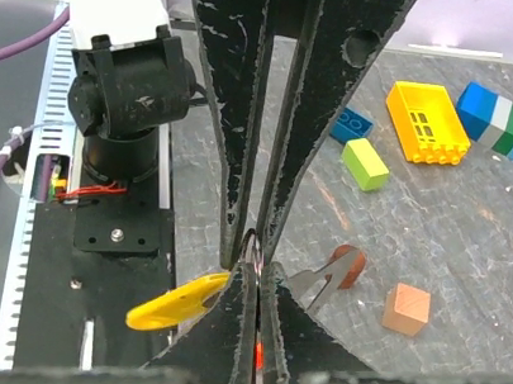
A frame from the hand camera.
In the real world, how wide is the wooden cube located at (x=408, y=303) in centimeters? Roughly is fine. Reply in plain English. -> I'd say 4 cm.
